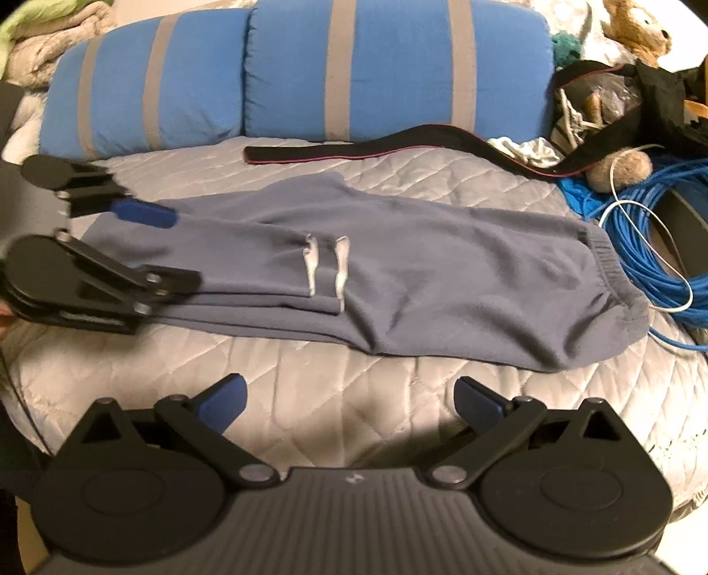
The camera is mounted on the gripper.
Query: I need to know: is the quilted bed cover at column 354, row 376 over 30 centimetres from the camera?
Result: No
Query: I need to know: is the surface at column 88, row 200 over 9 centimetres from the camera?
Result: Yes
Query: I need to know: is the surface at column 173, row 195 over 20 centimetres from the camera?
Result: Yes
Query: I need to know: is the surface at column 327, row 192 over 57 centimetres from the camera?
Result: No
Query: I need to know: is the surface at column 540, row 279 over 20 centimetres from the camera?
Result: Yes
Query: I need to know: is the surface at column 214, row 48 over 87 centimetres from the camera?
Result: No
